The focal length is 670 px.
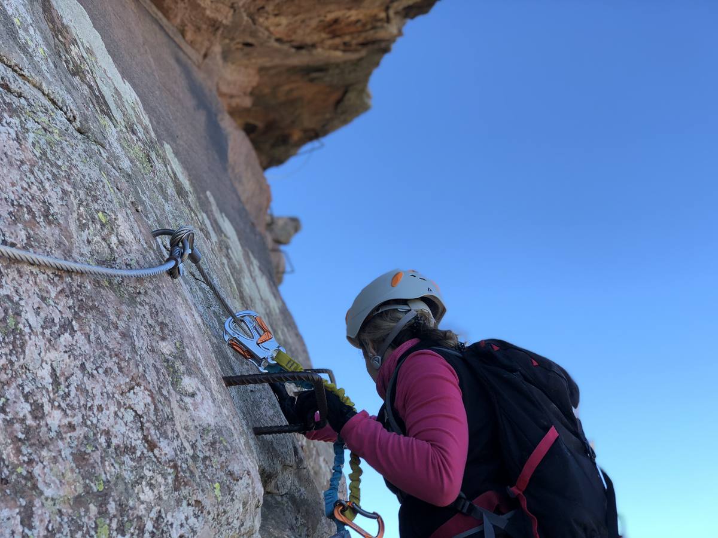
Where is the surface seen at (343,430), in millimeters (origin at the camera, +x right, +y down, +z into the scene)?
(-65, 687, 2834)

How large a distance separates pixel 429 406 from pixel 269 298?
11.5 ft

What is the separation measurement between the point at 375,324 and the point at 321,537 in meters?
1.15

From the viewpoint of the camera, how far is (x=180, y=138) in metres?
5.03

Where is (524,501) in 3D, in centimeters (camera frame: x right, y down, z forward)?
(64, 90, 259)

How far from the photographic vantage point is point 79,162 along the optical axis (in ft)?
7.34

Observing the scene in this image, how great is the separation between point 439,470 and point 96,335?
130 cm

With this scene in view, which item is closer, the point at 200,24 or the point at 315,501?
the point at 315,501

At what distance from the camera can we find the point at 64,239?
6.53 ft

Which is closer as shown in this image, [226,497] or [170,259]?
[226,497]

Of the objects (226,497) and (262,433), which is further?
(262,433)

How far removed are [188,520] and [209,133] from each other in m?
4.91

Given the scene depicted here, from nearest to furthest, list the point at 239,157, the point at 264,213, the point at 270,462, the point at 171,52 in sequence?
1. the point at 270,462
2. the point at 171,52
3. the point at 239,157
4. the point at 264,213

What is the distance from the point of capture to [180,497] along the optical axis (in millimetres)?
1929

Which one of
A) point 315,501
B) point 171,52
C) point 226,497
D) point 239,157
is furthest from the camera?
point 239,157

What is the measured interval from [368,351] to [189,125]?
3.22m

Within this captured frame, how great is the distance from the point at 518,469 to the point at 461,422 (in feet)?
1.03

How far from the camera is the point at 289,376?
2828 millimetres

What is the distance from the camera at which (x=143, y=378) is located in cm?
202

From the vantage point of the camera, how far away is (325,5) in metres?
7.48

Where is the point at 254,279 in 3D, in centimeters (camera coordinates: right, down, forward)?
(-87, 9, 558)

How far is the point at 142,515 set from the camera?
1.81 meters

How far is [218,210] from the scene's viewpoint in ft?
17.5
